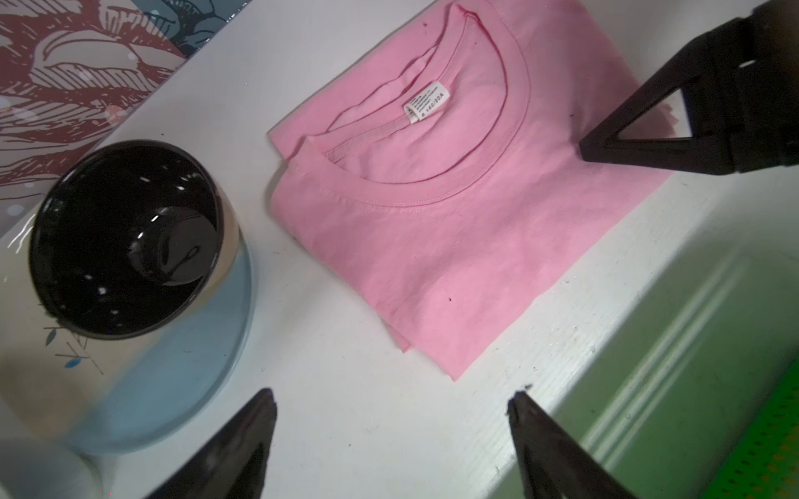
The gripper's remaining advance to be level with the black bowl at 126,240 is 11.2 centimeters.
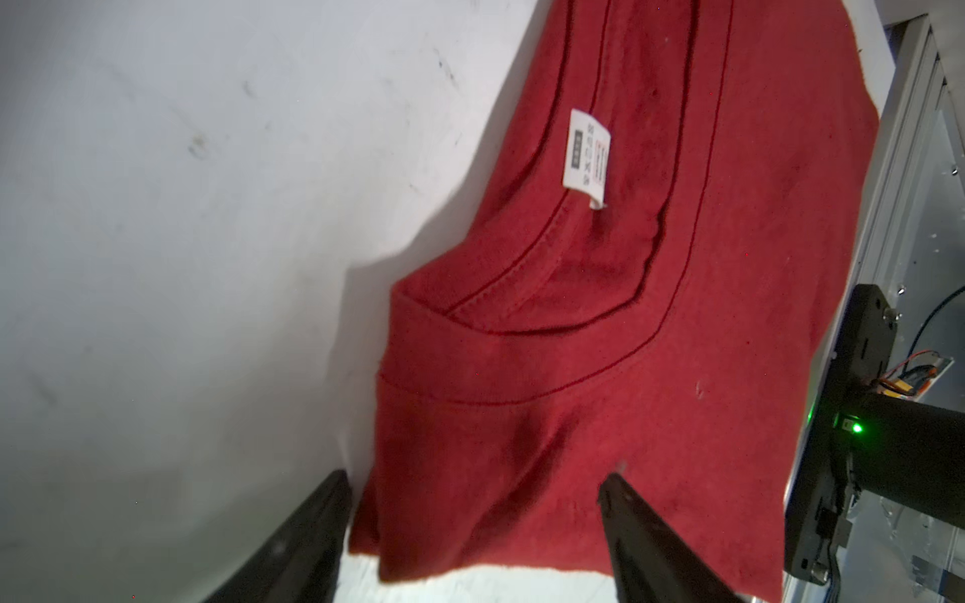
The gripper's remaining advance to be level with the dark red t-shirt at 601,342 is 3.6 centimeters.
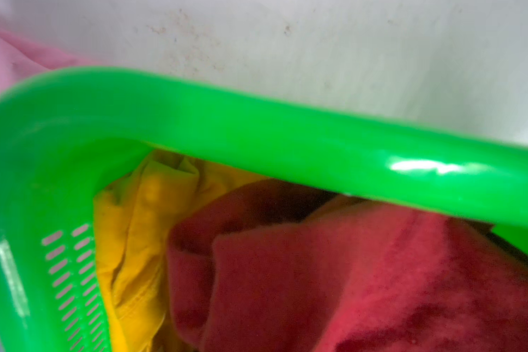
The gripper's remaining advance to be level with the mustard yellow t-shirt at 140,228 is 3.6 centimeters.
